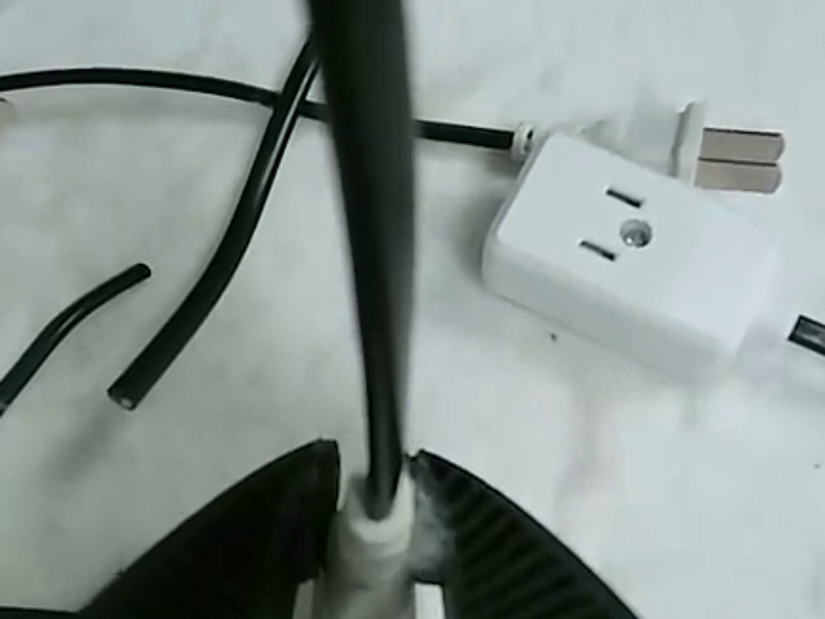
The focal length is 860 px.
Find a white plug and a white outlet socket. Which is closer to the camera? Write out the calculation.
White plug: at (361, 616), depth ≈ 12.0 cm
White outlet socket: at (636, 255), depth ≈ 15.0 cm
Compare the depths: 12.0 < 15.0
Closer: white plug
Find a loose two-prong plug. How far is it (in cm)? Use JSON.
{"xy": [722, 153], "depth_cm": 17.4}
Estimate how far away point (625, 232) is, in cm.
15.3
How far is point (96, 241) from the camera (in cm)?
17.6
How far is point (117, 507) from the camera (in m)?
0.16
